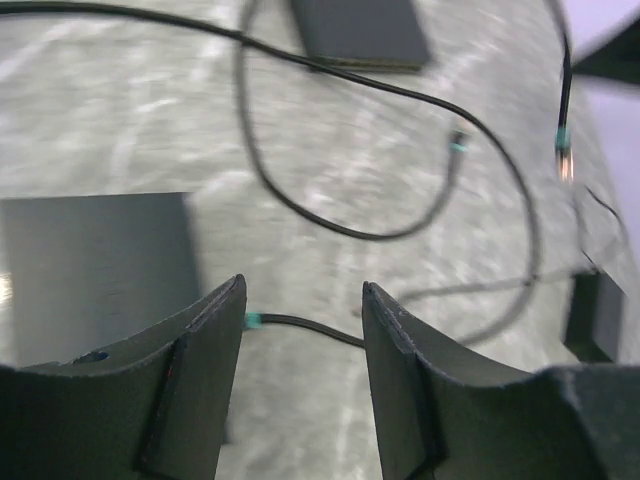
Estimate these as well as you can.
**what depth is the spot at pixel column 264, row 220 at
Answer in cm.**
30.4

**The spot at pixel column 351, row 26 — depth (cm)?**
36.6

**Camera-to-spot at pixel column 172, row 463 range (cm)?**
8.0

